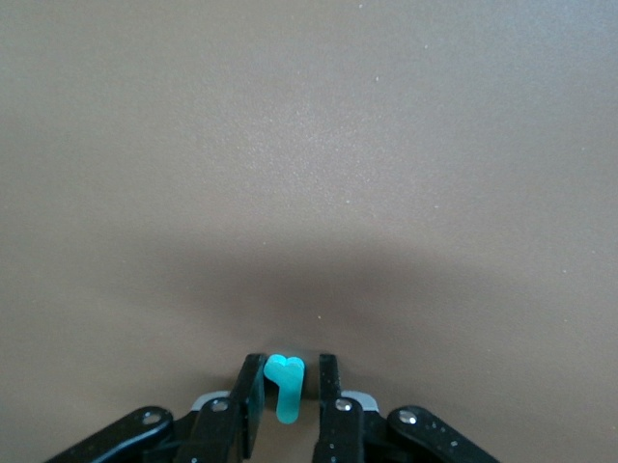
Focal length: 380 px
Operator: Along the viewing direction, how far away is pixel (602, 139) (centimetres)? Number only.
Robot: 14.6
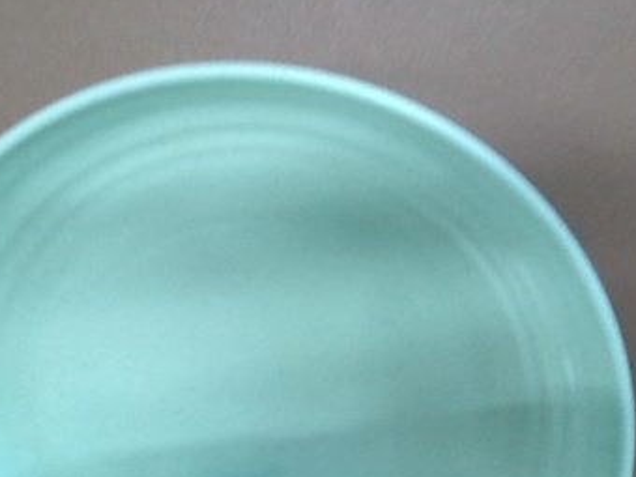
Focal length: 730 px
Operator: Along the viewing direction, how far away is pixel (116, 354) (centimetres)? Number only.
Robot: 20.3
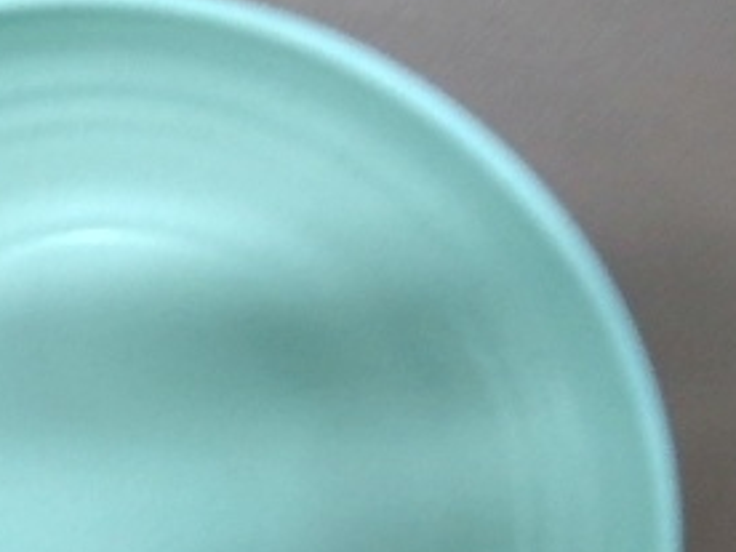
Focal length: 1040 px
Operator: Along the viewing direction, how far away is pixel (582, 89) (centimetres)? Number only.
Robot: 19.3
